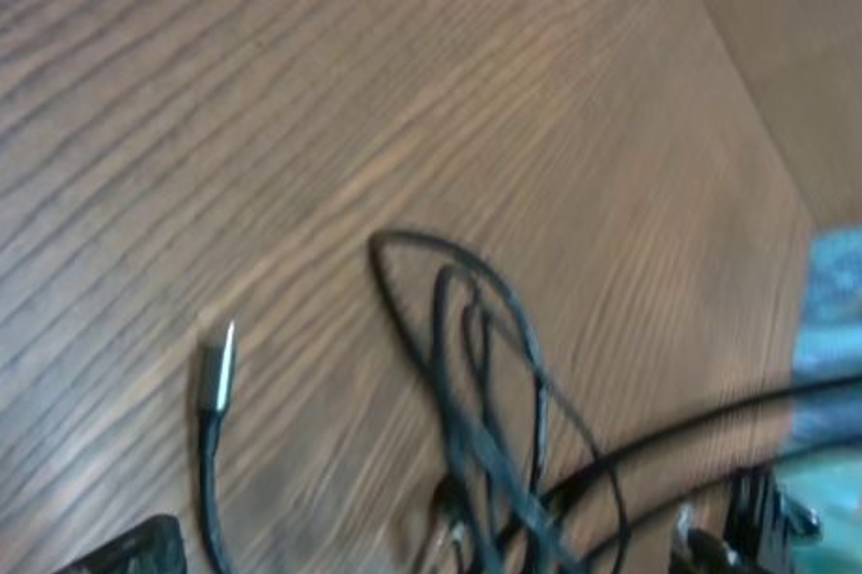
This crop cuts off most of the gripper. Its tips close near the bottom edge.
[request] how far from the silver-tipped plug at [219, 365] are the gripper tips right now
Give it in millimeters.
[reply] 148 mm
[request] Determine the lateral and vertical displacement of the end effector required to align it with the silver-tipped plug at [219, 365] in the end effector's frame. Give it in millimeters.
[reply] left: 78 mm, down: 33 mm
